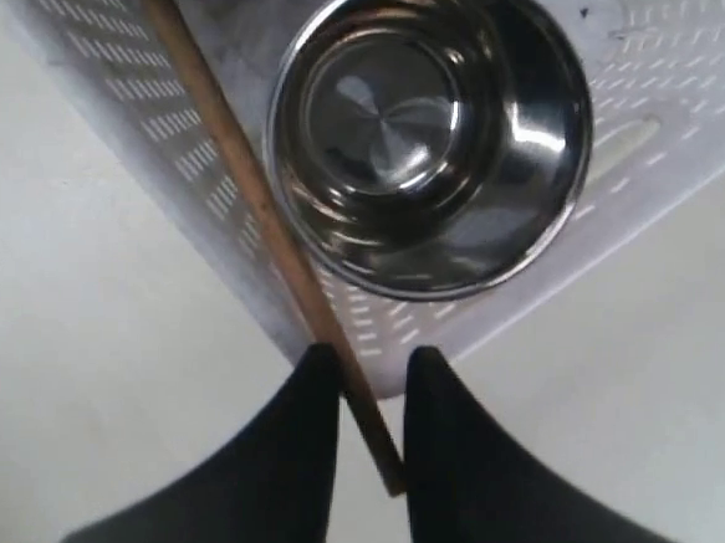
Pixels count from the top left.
Q1. Please compute the straight-line distance between pixel column 0, row 187 and the steel cup at column 427, row 126.
A1. 13.4 cm

Q2. Distance between pixel column 546, row 338 and pixel column 352, row 143 please
A2. 11.0 cm

Q3. From the camera's point of view, is pixel column 70, row 469 or the steel cup at column 427, row 126 farther away?
A3. Pixel column 70, row 469

Q4. What is the depth value of pixel column 0, row 187?
A4. 19.1 cm

